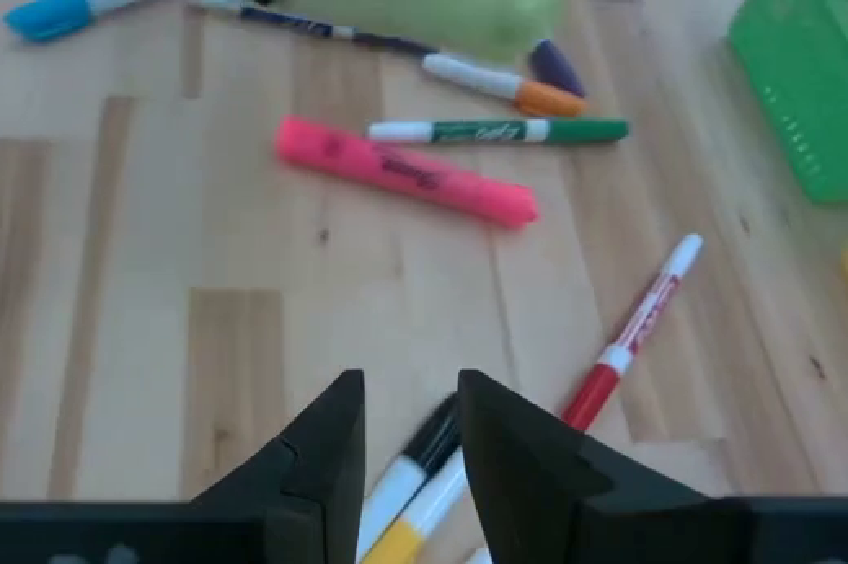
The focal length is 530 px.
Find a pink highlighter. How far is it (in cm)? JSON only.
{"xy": [313, 145], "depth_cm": 23.3}
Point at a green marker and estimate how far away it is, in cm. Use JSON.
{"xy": [563, 131], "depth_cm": 26.4}
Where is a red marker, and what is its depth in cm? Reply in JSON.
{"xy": [610, 367], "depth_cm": 21.6}
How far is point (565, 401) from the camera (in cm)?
21.8
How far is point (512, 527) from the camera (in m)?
0.077
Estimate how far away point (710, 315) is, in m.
0.244
